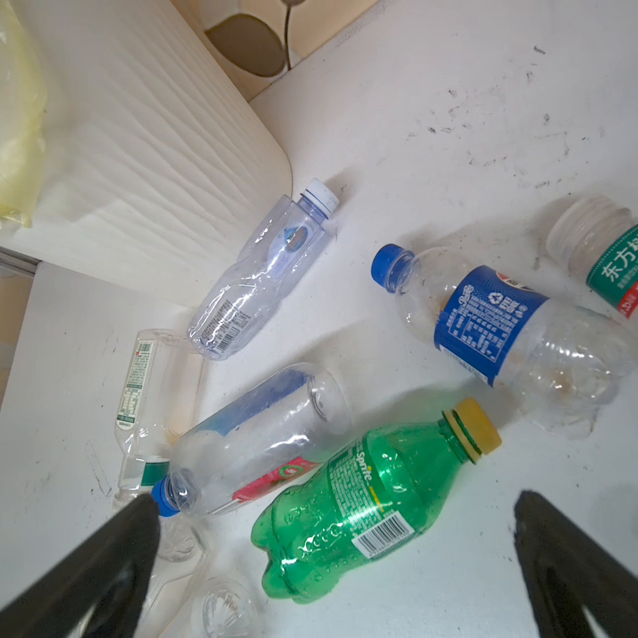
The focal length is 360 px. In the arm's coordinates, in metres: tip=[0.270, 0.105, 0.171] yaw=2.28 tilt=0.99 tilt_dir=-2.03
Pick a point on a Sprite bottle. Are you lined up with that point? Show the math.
Sprite bottle: at (372, 497)
Where the gripper would land if lowered straight down: (469, 496)
Error right in the picture: about -0.040 m
Error up in the picture: about 0.000 m
Picture right, in the arm's axes = (cos(yaw), sin(yaw)) = (cos(2.28), sin(2.28)) = (-0.651, 0.759)
Picture up, in the arm's axes = (-sin(yaw), cos(yaw)) = (-0.759, -0.651)
Move = error right * picture right + error up * picture up = -0.040 * (-0.651, 0.759) + 0.000 * (-0.759, -0.651) = (0.026, -0.030) m
Target = tip + move = (0.270, 0.105) + (0.026, -0.030) = (0.296, 0.075) m
Distance to move = sqrt(0.026^2 + (-0.030)^2) = 0.040 m
Lined up (within 0.02 m)? 0.040 >= 0.02, so no
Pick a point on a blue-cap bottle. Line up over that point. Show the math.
Blue-cap bottle: at (477, 320)
Where the gripper would land if lowered straight down: (469, 496)
Error right in the picture: about 0.028 m
Error up in the picture: about 0.084 m
Picture right, in the arm's axes = (cos(yaw), sin(yaw)) = (cos(2.28), sin(2.28)) = (-0.651, 0.759)
Picture up, in the arm's axes = (-sin(yaw), cos(yaw)) = (-0.759, -0.651)
Move = error right * picture right + error up * picture up = 0.028 * (-0.651, 0.759) + 0.084 * (-0.759, -0.651) = (-0.082, -0.033) m
Target = tip + move = (0.270, 0.105) + (-0.082, -0.033) = (0.188, 0.072) m
Distance to move = sqrt((-0.082)^2 + (-0.033)^2) = 0.088 m
Already lined up (within 0.02 m)? 0.088 >= 0.02, so no
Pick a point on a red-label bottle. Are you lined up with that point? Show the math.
Red-label bottle: at (257, 436)
Where the gripper would land if lowered straight down: (469, 496)
Error right in the picture: about -0.120 m
Error up in the picture: about 0.033 m
Picture right, in the arm's axes = (cos(yaw), sin(yaw)) = (cos(2.28), sin(2.28)) = (-0.651, 0.759)
Picture up, in the arm's axes = (-sin(yaw), cos(yaw)) = (-0.759, -0.651)
Move = error right * picture right + error up * picture up = -0.120 * (-0.651, 0.759) + 0.033 * (-0.759, -0.651) = (0.053, -0.113) m
Target = tip + move = (0.270, 0.105) + (0.053, -0.113) = (0.323, -0.008) m
Distance to move = sqrt(0.053^2 + (-0.113)^2) = 0.125 m
Lined up (within 0.02 m)? 0.125 >= 0.02, so no
